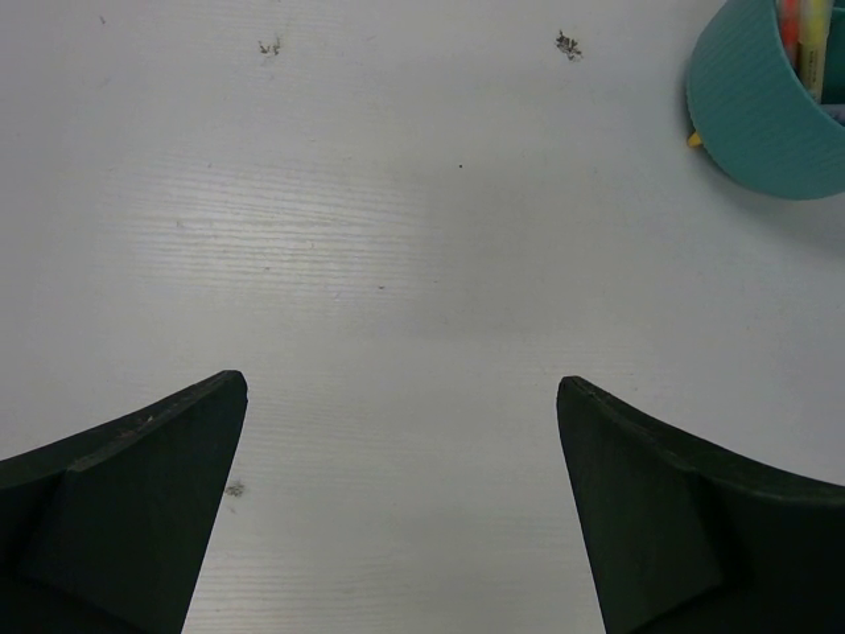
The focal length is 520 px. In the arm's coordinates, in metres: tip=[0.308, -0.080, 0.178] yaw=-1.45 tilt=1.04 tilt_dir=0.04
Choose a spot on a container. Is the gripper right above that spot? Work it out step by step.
Container: at (759, 111)
Where the gripper would land: (370, 394)
Gap right in the image ≈ 0.210 m
Gap up in the image ≈ 0.156 m
Image right, in the arm's axes = (cos(yaw), sin(yaw)) = (cos(-1.45), sin(-1.45)) = (0.121, -0.993)
Image up, in the arm's axes = (-sin(yaw), cos(yaw)) = (0.993, 0.121)
Move = gap right · image right + gap up · image up = 0.210 · (0.121, -0.993) + 0.156 · (0.993, 0.121) = (0.180, -0.190) m
Goal = tip + move = (0.308, -0.080) + (0.180, -0.190) = (0.488, -0.270) m
Distance to move = √(0.180² + (-0.190)²) = 0.262 m
Lined up (within 0.02 m)? 0.262 ≥ 0.02, so no
